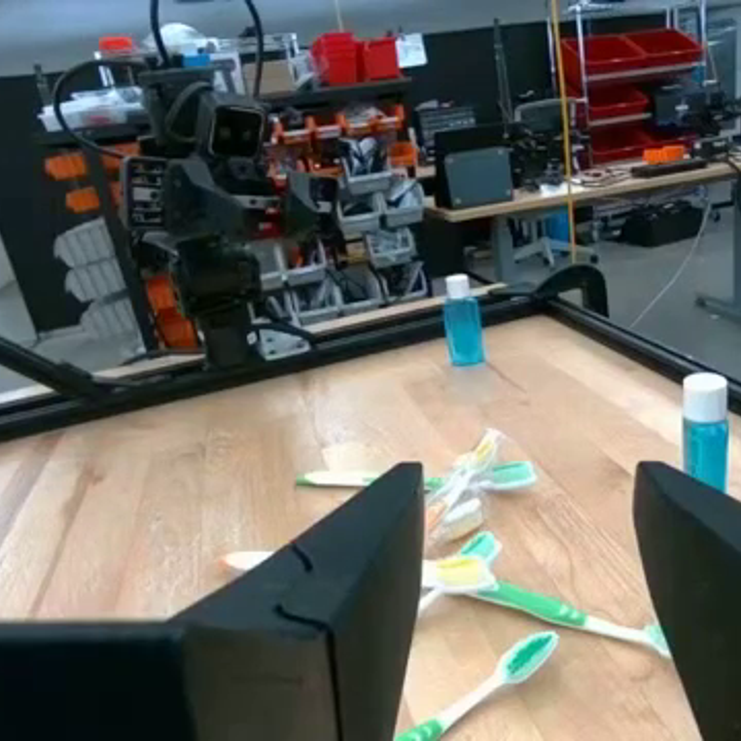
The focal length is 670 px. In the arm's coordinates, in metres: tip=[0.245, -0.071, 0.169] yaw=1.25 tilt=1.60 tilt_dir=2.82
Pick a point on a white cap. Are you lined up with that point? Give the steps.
White cap: pixel (704, 383)
Going straight down, the gripper lands: below the picture
Error right in the picture ≈ 0.108 m
Error up in the picture ≈ 0.240 m
Picture right, in the arm's axes = (cos(yaw), sin(yaw)) = (cos(1.25), sin(1.25)) = (0.315, 0.949)
Picture up, in the arm's axes = (-sin(yaw), cos(yaw)) = (-0.949, 0.315)
Move = error right * picture right + error up * picture up = 0.108 * (0.315, 0.949) + 0.240 * (-0.949, 0.315) = (-0.194, 0.178) m
Target = tip + move = (0.245, -0.071) + (-0.194, 0.178) = (0.051, 0.107) m
Distance to move = sqrt((-0.194)^2 + 0.178^2) = 0.263 m
Lined up (within 0.02 m)? 0.263 >= 0.02, so no
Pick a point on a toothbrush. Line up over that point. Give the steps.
Toothbrush: pixel (527, 655)
Going straight down, the gripper lands: below the picture
Error right in the picture ≈ -0.006 m
Error up in the picture ≈ 0.140 m
Picture right, in the arm's axes = (cos(yaw), sin(yaw)) = (cos(1.25), sin(1.25)) = (0.315, 0.949)
Picture up, in the arm's axes = (-sin(yaw), cos(yaw)) = (-0.949, 0.315)
Move = error right * picture right + error up * picture up = -0.006 * (0.315, 0.949) + 0.140 * (-0.949, 0.315) = (-0.135, 0.038) m
Target = tip + move = (0.245, -0.071) + (-0.135, 0.038) = (0.110, -0.033) m
Distance to move = sqrt((-0.135)^2 + 0.038^2) = 0.140 m
Lined up before moving (within 0.02 m)? 0.140 >= 0.02, so no
